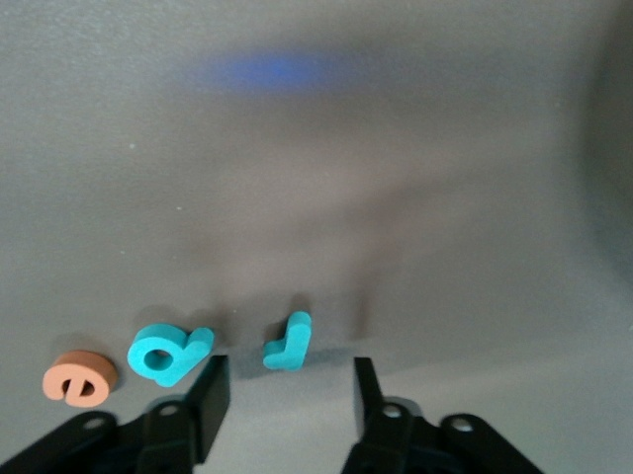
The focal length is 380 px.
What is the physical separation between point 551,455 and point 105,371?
22.6 centimetres

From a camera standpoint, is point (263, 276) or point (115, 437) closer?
point (115, 437)

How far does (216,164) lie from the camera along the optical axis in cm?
12.4

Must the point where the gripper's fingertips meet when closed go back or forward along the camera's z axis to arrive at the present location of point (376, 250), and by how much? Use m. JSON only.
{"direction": "back", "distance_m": 0.023}

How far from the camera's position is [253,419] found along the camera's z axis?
0.592 ft

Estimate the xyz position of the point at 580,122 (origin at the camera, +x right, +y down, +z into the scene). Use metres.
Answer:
(0.084, -0.037, 0.121)

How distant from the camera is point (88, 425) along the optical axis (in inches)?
4.11

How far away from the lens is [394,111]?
0.387ft

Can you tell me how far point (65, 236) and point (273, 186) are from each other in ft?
0.25

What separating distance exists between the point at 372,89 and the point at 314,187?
0.04 m

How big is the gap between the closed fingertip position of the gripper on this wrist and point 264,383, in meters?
0.01

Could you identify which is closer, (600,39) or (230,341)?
(600,39)

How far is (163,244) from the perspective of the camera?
136 mm

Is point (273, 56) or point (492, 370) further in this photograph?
point (492, 370)

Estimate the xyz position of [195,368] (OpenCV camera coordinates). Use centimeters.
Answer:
(-5.3, 5.6, 16.4)

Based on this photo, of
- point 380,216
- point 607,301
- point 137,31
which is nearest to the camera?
point 137,31

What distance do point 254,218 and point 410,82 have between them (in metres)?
0.07

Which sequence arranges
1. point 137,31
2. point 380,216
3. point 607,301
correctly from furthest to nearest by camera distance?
1. point 607,301
2. point 380,216
3. point 137,31

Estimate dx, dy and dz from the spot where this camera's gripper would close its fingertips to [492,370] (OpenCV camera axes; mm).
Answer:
(89, 0, 8)

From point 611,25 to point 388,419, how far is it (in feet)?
0.43

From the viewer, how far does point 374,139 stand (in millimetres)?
122

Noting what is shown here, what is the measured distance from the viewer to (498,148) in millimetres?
124

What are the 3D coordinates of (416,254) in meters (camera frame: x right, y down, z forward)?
(0.036, 0.006, 0.142)

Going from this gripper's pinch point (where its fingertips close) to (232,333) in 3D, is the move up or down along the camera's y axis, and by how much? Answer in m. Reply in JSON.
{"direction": "up", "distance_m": 0.021}

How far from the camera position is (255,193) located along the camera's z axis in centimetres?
12.9

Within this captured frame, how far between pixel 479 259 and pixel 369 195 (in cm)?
5.1

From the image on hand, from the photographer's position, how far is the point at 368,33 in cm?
10.8
